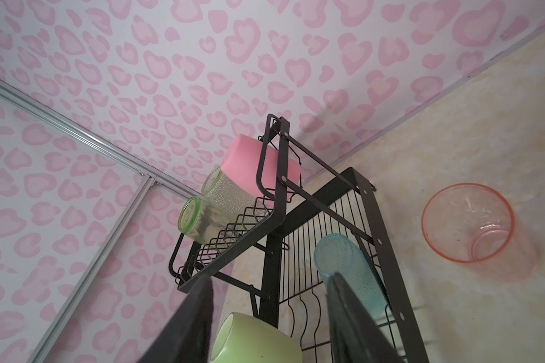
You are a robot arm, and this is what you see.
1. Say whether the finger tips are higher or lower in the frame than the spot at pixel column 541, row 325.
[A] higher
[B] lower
A
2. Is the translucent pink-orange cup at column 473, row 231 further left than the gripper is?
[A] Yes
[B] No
B
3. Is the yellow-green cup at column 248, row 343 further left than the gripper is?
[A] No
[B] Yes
B
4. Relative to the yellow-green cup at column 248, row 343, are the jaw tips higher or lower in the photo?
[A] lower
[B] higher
B
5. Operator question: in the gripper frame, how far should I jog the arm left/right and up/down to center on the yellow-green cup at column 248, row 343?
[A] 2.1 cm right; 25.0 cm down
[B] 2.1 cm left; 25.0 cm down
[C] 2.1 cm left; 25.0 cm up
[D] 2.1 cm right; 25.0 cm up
B
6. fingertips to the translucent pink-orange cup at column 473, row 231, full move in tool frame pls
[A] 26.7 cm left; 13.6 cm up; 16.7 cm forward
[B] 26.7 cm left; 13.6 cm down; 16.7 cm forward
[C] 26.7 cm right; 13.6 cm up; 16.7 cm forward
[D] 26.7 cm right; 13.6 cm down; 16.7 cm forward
D
